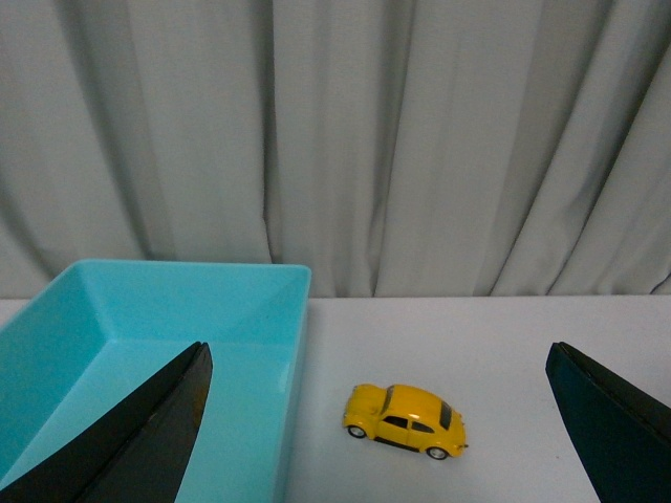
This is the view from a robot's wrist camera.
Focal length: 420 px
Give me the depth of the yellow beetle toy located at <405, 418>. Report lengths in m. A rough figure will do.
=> 0.34 m
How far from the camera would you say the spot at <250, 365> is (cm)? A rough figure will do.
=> 44 cm
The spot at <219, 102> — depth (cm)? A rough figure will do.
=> 39 cm
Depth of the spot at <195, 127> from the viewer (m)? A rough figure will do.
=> 0.40 m
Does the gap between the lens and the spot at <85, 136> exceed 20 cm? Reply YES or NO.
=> YES
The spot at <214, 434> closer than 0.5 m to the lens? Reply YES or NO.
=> YES
